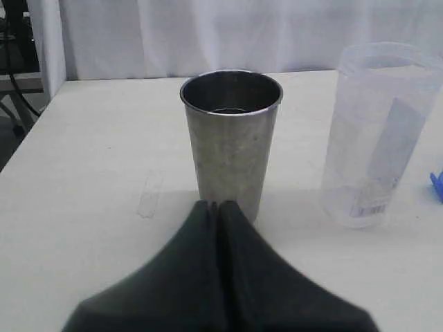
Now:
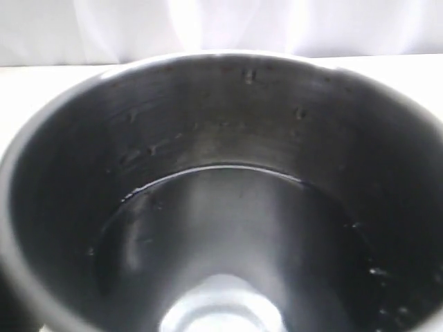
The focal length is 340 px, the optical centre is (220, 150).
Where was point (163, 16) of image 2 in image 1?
[196, 47]
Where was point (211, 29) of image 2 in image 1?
[226, 54]
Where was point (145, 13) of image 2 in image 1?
[185, 45]
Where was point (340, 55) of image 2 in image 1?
[314, 69]
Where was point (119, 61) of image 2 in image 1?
[167, 76]
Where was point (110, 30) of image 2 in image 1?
[163, 56]
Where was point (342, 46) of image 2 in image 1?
[315, 63]
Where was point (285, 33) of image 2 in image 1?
[275, 55]
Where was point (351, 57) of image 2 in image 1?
[322, 70]
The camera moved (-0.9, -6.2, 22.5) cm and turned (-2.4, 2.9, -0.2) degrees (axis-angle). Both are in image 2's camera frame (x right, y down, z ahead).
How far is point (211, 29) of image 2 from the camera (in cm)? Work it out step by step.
In image 1: (226, 54)
Lens distortion: small
Without the rotation = (226, 54) rotated by (2.4, -2.9, 0.2) degrees = (209, 38)
Disparity in y = 38 - 29 = 9 px, too small to triangulate
Depth ≈ 43.3 cm
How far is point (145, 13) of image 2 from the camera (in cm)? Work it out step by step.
In image 1: (185, 45)
Lens distortion: small
Without the rotation = (185, 45) rotated by (2.4, -2.9, 0.2) degrees = (167, 28)
Disparity in x = 167 - 145 = 22 px
Pixels from centre = 167 - 220 = -53 px
Depth = (focal length × move right - pixels from centre × move ahead) / disparity = (340 × (-0.9) - (-53) × 22.5) / 22 = (-306 - (-1192.5)) / 22 = 886.5 / 22 = 40.3 cm
